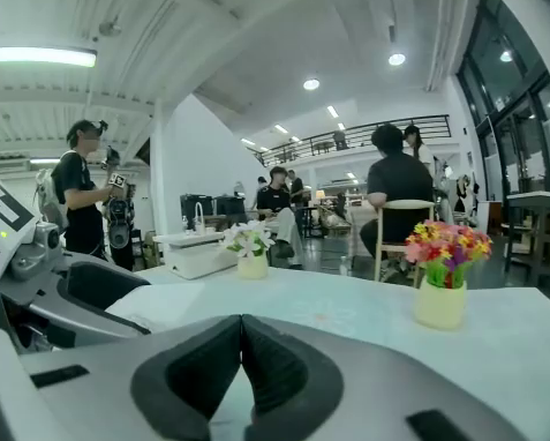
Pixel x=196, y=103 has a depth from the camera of 328.0 centimeters.
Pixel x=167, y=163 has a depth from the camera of 196.6 centimeters.
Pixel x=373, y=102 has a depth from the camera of 550.0 centimeters.
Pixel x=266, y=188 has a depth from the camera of 237.8 centimeters.
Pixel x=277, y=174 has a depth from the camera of 235.4 centimeters.
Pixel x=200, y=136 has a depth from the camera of 330.8 centimeters.
